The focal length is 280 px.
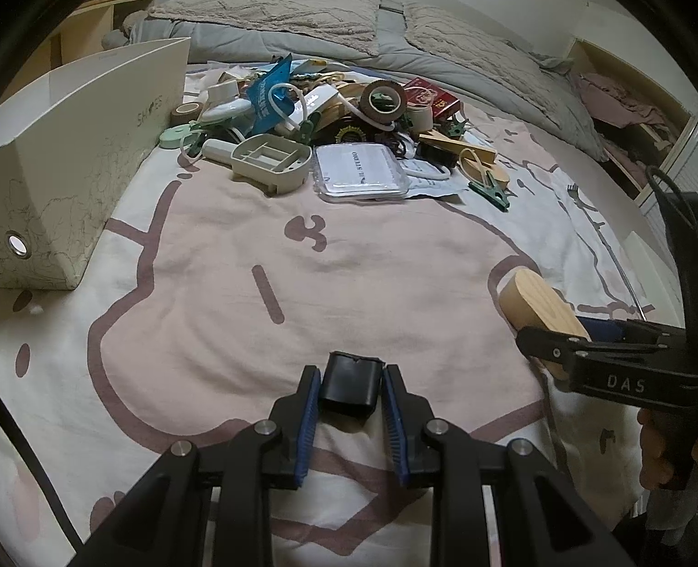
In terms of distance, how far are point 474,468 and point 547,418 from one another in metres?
0.11

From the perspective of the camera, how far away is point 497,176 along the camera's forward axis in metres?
0.26

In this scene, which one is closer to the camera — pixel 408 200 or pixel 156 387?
pixel 156 387

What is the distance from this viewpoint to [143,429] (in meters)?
0.09

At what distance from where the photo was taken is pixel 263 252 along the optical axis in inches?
6.32

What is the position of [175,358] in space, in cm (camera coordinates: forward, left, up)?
(11.1, 8.1, -3.3)

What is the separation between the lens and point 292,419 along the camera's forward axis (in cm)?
8.3

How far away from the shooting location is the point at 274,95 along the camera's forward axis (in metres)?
0.18

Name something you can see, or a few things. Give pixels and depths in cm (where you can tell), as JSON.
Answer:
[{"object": "small black box", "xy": [351, 384], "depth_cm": 11.0}, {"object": "white cardboard box", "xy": [69, 173]}, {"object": "brown tape roll", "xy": [383, 100]}, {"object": "clear plastic case", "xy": [361, 171]}]

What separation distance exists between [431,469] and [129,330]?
147 millimetres

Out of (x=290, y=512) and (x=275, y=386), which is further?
(x=275, y=386)

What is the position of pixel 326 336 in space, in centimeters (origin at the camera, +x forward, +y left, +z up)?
(13.8, 1.1, -2.6)

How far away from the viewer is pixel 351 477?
9.9cm

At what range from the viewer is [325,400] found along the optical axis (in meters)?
0.11

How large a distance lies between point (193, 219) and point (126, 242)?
0.164 ft

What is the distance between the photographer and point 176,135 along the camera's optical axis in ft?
0.67

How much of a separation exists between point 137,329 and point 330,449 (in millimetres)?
112

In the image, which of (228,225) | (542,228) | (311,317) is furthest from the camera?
(542,228)
